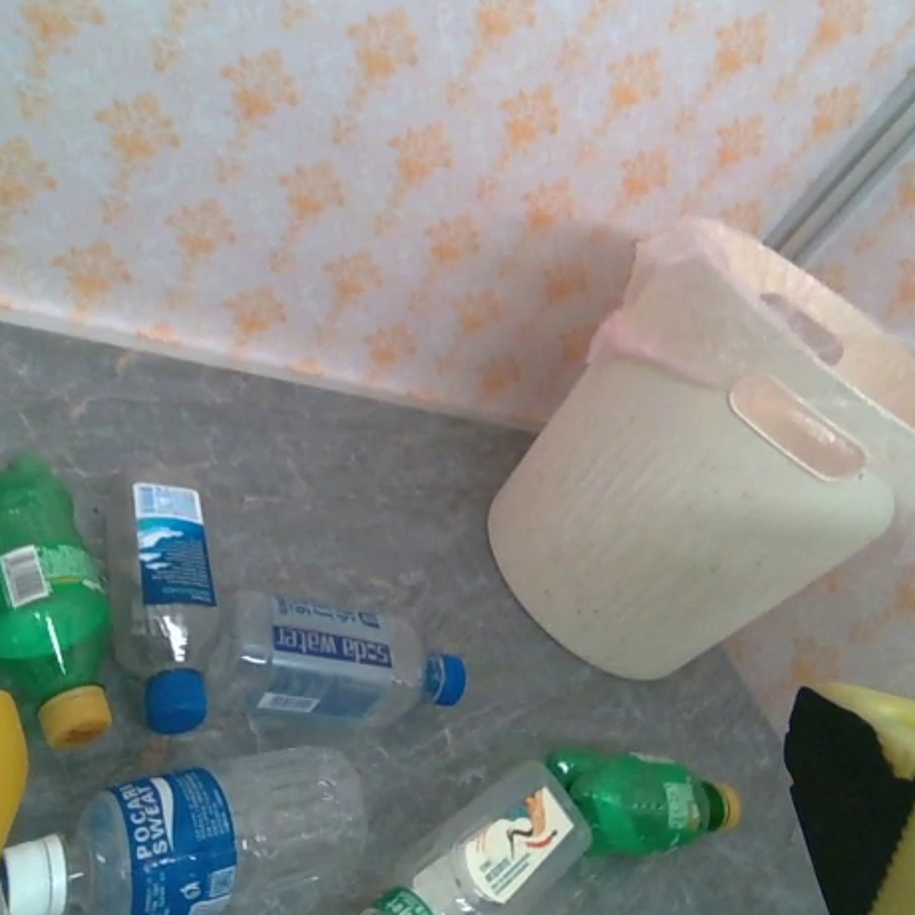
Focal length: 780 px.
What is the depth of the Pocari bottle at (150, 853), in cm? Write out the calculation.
Real size ≈ 15.8 cm
Opposite edges: (4, 883), (365, 811)
Size in pixels = sqrt((365 - 4)^2 + (883 - 811)^2) = 368 px
Depth = focal length * real size / size in pixels = 780 * 15.8 / 368 = 33.5 cm
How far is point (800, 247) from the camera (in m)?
0.802
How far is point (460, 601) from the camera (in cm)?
61.4
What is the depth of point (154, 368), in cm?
63.4
